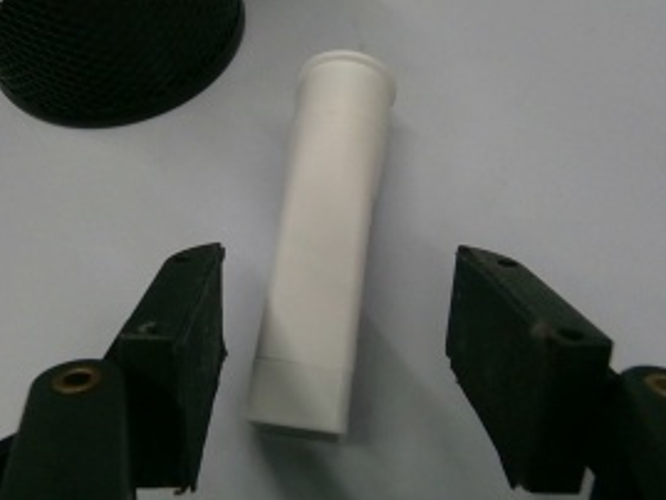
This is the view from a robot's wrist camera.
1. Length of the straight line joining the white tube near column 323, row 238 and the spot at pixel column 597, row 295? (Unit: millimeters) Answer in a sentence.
As the crow flies, the white tube near column 323, row 238 to the spot at pixel column 597, row 295 is 68 millimetres.
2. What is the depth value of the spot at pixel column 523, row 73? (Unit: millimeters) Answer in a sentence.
The depth at the spot at pixel column 523, row 73 is 165 millimetres.
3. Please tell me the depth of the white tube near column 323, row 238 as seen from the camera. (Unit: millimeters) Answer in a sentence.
The white tube near column 323, row 238 appears at a camera distance of 114 millimetres.
